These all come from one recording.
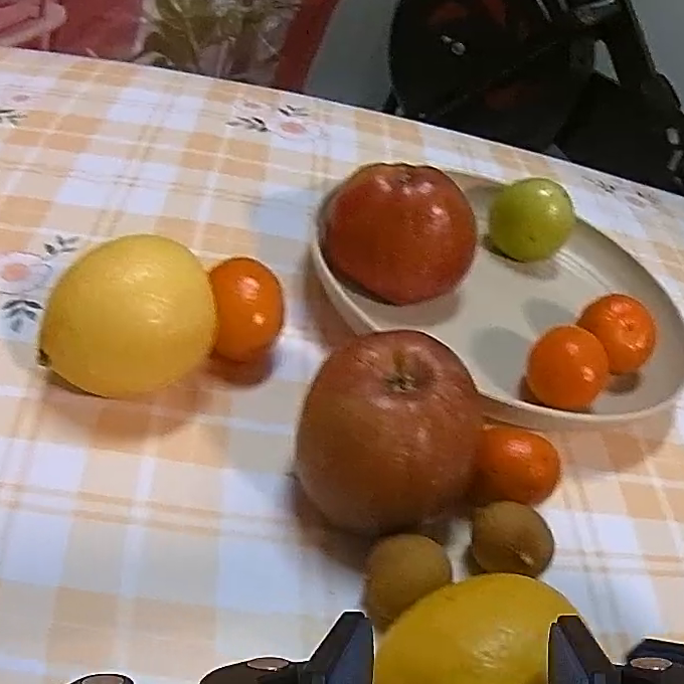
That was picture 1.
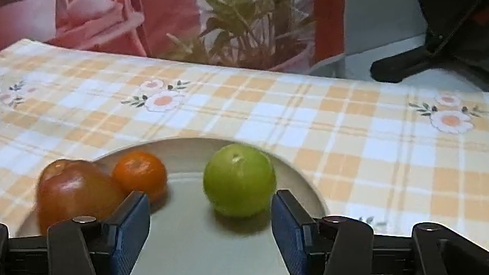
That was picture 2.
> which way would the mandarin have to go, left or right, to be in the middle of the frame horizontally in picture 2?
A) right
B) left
A) right
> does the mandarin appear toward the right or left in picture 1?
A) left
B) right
B) right
